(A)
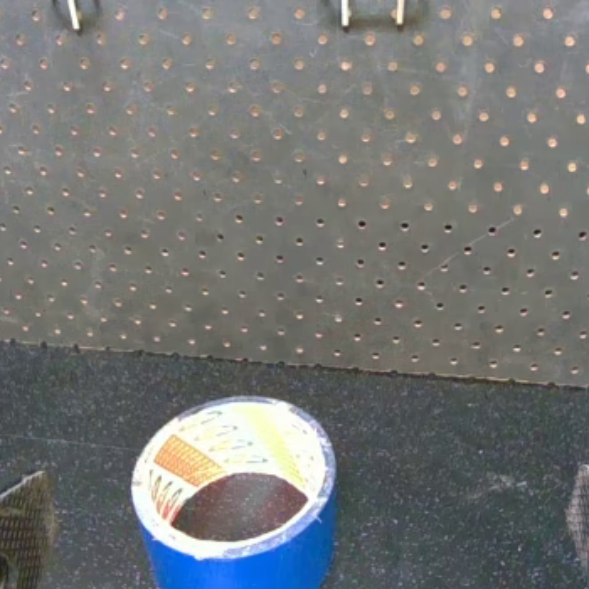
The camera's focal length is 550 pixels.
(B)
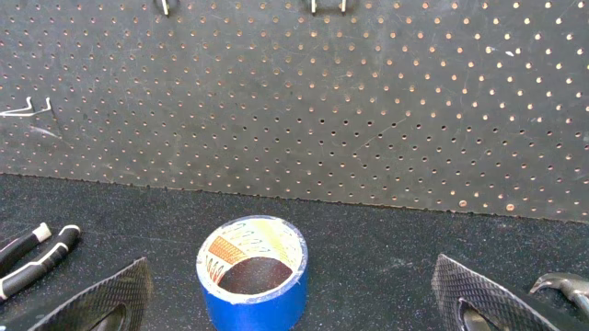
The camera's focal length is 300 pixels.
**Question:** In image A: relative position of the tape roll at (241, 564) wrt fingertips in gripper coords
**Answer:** Move 2.8 cm to the left, 10.6 cm down and 6.0 cm forward.

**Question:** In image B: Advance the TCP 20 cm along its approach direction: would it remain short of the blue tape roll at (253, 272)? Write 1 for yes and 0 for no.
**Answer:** 0

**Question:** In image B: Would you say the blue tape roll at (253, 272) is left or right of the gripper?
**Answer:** Hmm, left.

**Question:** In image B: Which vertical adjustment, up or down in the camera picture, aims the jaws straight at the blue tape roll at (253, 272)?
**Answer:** It's down.

